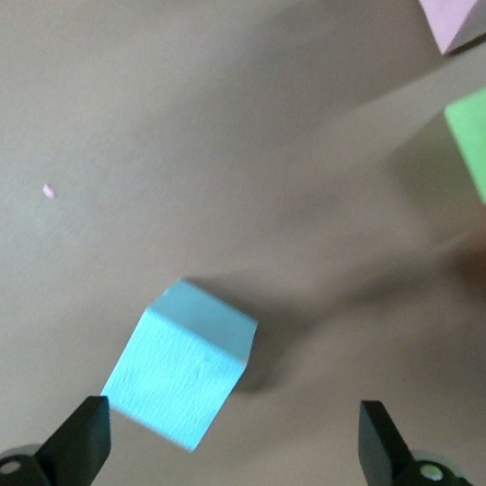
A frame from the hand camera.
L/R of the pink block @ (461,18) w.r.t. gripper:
right
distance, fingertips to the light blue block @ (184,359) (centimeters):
5.9
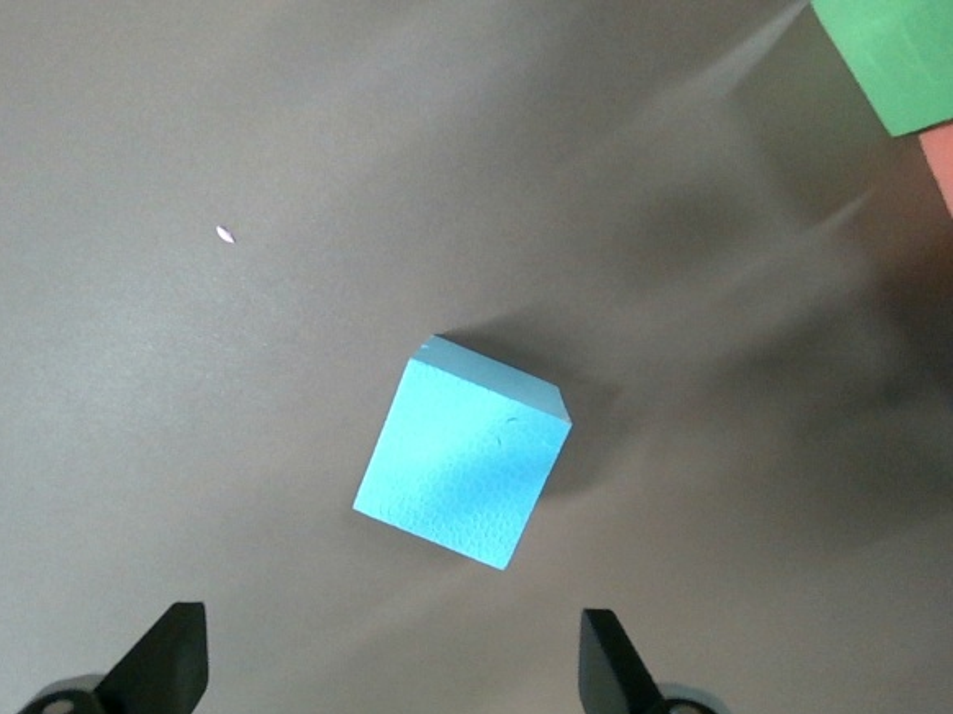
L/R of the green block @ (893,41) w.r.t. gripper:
right
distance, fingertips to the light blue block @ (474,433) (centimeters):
7.5
